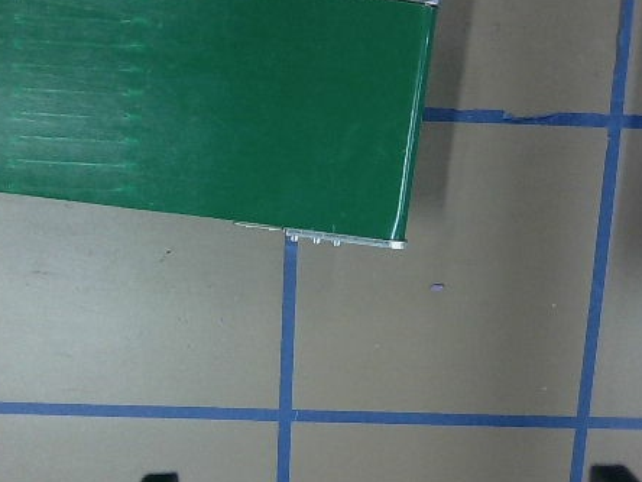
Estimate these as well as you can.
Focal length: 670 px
the spot at 307,474 vs the spot at 159,87 closest: The spot at 159,87.
Euclidean the spot at 51,466–the spot at 628,390: 47.0 cm.
sensor-to-spot at 51,466 distance: 54.7 cm.
the spot at 587,10 distance to camera: 48.0 cm.
sensor-to-spot at 628,390 distance: 53.5 cm.
distance camera to the spot at 101,191: 43.2 cm.
Distance (the spot at 587,10, the spot at 101,191): 36.5 cm.
